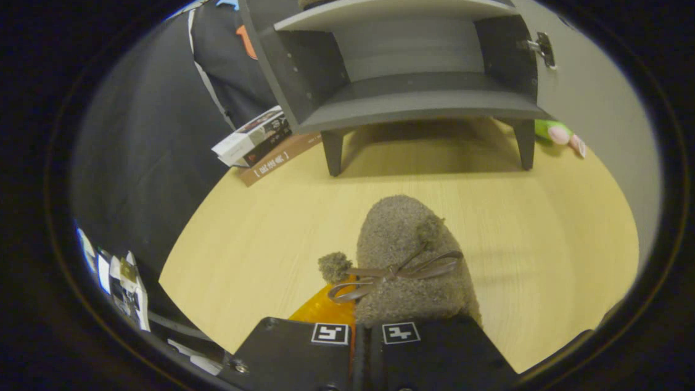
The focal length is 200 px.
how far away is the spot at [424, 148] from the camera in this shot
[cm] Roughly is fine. 38 centimeters
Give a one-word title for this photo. Slipper
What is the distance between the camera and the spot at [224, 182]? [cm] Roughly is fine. 56 centimeters
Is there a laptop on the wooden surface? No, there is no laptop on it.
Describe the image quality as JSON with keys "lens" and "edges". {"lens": "fisheye", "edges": "dark vignette"}
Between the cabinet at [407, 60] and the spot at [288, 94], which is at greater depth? the cabinet at [407, 60]
